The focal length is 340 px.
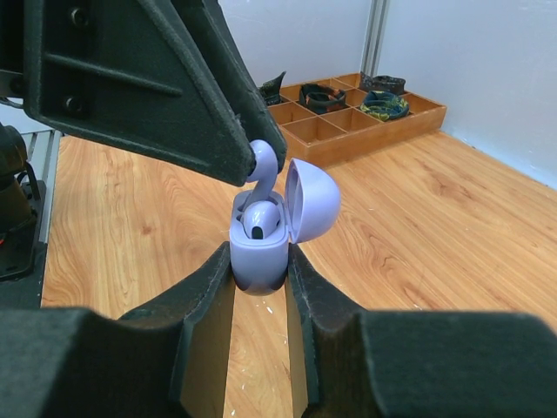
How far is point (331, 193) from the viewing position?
114 mm

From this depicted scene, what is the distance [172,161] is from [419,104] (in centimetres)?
70.2

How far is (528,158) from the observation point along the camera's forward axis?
22.63 inches

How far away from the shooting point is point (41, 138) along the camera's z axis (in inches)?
24.91

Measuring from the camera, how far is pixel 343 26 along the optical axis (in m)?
0.788

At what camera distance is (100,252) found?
1.313 feet

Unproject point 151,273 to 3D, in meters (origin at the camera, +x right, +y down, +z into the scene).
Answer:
(-0.138, 0.074, 0.376)

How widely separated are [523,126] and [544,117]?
0.033m

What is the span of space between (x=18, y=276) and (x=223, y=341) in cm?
37.1

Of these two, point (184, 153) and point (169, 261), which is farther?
point (169, 261)

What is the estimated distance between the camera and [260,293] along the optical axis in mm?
120

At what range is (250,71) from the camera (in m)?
0.748

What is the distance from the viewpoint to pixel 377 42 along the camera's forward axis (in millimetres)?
825

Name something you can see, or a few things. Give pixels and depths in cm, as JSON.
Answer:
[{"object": "open charging case", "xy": [258, 252], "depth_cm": 10.8}]

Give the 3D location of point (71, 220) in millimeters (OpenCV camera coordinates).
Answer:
(-272, 19, 447)

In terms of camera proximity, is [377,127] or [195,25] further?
[377,127]

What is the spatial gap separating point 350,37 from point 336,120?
30.7 centimetres

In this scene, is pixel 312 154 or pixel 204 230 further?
pixel 312 154
